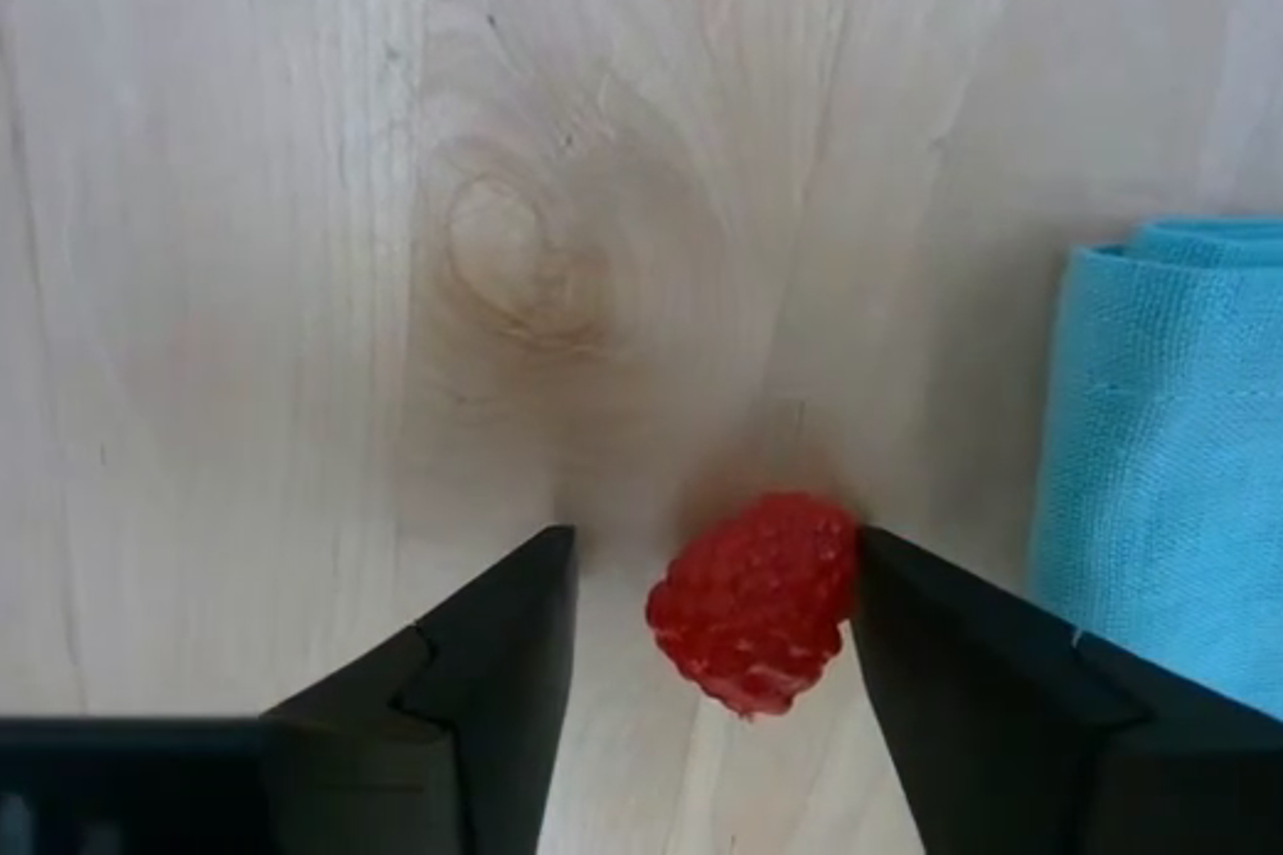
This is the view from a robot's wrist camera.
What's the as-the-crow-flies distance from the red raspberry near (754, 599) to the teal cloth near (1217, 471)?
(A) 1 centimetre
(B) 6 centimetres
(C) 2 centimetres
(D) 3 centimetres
(B) 6 centimetres
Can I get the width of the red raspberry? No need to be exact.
2 centimetres
